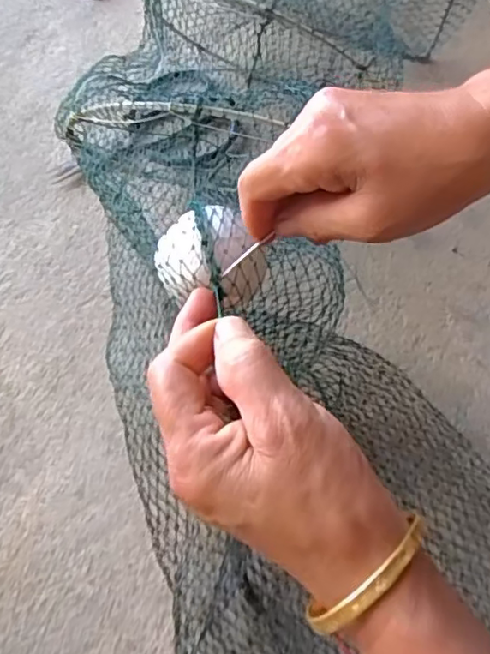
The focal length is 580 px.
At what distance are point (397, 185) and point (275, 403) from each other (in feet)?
0.32

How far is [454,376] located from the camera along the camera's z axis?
470 mm

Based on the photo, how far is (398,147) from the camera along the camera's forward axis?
224mm

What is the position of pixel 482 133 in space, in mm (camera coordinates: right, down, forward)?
(95, -78, 221)

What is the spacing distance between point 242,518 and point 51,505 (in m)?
0.27

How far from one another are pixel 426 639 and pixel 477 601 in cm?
20.7

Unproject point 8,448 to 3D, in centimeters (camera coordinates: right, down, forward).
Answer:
(-17.7, 8.6, 46.9)

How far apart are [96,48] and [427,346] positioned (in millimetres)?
463

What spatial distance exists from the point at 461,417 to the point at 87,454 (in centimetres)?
28.1

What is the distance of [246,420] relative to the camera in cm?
23.4

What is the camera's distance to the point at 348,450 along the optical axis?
0.757 feet

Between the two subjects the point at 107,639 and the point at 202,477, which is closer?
the point at 202,477

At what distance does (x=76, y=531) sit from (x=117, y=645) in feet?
0.24

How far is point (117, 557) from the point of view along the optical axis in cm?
44.1

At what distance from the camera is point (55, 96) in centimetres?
57.8

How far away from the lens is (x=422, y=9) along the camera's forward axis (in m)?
0.49

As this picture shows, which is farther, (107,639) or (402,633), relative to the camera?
(107,639)

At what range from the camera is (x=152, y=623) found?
426 mm

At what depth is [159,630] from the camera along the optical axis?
424mm

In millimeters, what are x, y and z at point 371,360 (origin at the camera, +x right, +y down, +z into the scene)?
(94, 21, 444)
